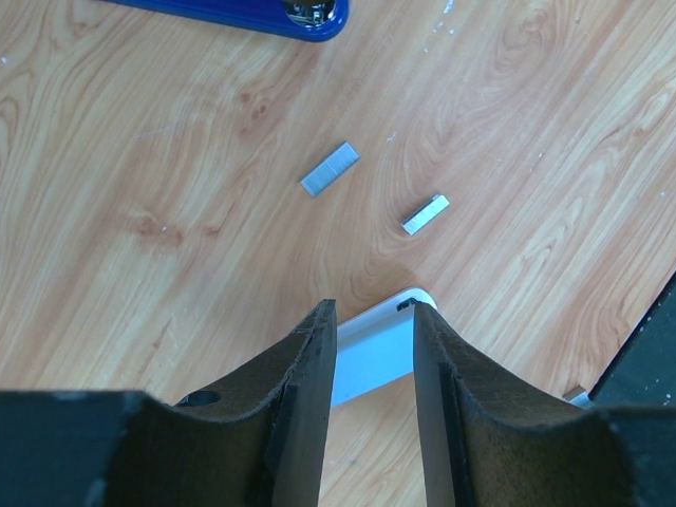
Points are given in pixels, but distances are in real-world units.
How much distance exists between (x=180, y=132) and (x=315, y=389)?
8.42 inches

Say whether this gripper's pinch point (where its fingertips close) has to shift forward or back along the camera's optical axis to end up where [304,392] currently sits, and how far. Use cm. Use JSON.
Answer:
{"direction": "back", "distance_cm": 6.7}

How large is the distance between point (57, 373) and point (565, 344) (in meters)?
0.313

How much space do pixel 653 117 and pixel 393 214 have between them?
16.9 cm

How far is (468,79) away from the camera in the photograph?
0.259 m

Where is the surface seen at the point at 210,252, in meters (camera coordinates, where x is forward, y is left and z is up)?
(0.274, 0.074, 0.000)

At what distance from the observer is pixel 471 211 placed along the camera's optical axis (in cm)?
26.9

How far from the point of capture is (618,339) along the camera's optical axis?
0.917 ft

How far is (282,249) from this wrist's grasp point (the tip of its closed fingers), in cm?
13.4

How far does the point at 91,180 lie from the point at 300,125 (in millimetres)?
122

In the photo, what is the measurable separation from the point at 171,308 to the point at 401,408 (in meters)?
0.154

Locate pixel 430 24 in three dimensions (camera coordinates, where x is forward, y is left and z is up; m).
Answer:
(0.255, -0.053, 0.130)

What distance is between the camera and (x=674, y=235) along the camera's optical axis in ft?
0.885

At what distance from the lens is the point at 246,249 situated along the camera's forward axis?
274mm

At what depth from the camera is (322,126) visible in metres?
0.264

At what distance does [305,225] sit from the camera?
272mm

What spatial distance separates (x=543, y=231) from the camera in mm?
271

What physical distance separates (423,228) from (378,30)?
11.5 cm

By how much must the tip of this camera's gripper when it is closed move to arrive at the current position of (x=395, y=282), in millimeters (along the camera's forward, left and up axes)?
(127, -23, 1)

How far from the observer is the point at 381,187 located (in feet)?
0.879

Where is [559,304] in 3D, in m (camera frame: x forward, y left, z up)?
(0.277, -0.140, -0.032)

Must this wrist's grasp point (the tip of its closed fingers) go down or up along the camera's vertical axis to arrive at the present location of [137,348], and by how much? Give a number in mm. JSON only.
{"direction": "down", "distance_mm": 38}
